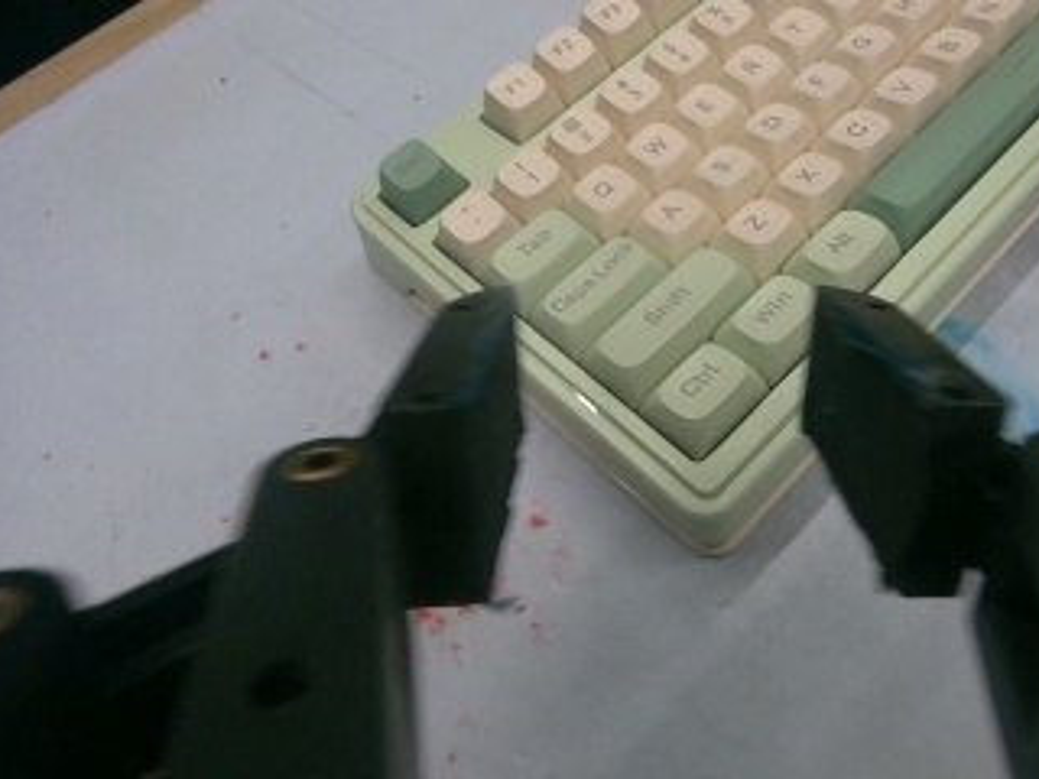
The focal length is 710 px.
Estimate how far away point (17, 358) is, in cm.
23.8
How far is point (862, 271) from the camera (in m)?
0.156
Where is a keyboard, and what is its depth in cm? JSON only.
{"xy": [728, 154], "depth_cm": 17.7}
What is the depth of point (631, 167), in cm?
18.4
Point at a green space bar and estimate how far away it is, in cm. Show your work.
Position in the image: (933, 170)
Edges: (976, 81), (1024, 129)
Size in the image = √((1024 − 976)² + (129 − 81)²) = 68 px
Real size ≈ 1.7 cm
Depth = focal length × real size ÷ size in the image = 710 × 1.7 ÷ 68 = 17.8 cm
